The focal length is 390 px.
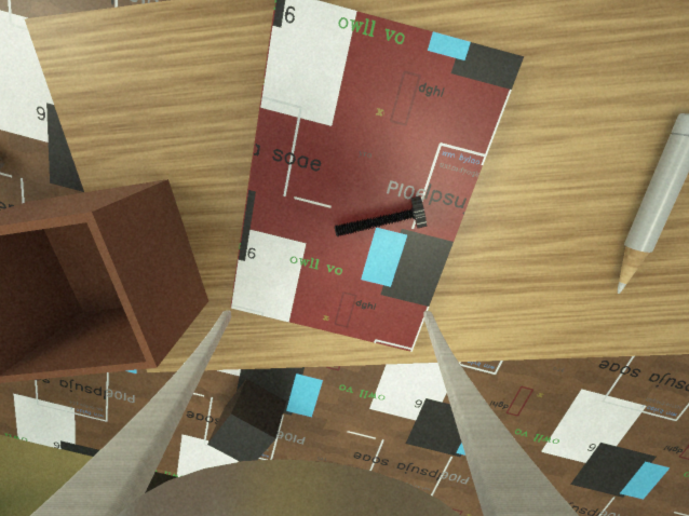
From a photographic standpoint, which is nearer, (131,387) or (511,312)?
(511,312)

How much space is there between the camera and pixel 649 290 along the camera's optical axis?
0.894 ft

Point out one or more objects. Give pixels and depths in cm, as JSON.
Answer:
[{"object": "block", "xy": [248, 423], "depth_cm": 29.5}, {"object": "bolt", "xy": [386, 219], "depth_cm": 24.2}, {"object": "book", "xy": [357, 158], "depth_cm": 24.1}, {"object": "marker", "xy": [658, 199], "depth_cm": 23.5}, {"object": "bin", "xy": [76, 288], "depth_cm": 29.8}]

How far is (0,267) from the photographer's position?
246mm

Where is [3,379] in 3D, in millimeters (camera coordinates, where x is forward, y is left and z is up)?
(237, 205, -73)

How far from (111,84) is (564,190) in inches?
11.42

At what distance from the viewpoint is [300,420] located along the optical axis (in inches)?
13.49

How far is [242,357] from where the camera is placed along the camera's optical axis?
0.317 meters

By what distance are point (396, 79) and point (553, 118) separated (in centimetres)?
9.7

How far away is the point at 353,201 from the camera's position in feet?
0.825

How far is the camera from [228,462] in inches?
14.51

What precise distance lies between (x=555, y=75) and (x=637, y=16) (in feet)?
0.153

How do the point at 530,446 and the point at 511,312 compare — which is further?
the point at 530,446

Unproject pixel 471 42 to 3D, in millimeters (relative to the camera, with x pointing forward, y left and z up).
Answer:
(213, -69, 117)

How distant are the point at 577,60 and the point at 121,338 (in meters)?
0.322

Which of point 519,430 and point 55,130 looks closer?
point 55,130

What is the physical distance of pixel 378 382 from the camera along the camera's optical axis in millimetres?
321

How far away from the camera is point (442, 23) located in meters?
0.219
